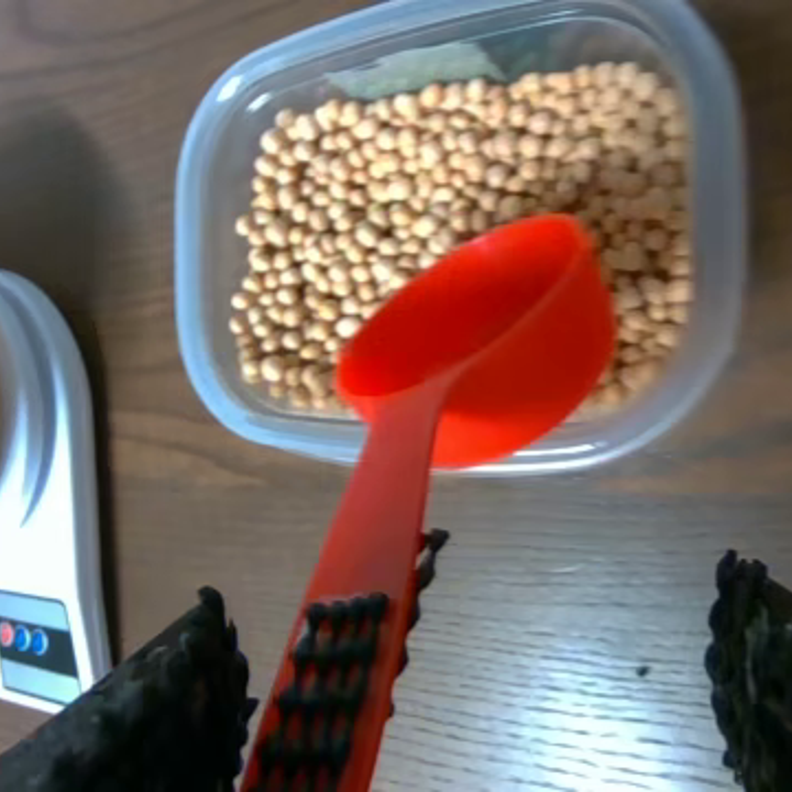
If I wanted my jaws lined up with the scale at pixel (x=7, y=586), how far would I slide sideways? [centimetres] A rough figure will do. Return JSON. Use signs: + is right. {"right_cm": -22}
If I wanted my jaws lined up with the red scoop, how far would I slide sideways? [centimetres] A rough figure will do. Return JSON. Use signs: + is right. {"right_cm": 1}
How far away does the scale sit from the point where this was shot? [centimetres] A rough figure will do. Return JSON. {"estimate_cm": 35}
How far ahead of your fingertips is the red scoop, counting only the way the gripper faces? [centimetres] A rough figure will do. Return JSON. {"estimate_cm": 6}
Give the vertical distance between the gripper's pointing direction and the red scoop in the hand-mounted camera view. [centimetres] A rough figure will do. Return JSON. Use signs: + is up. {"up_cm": 2}
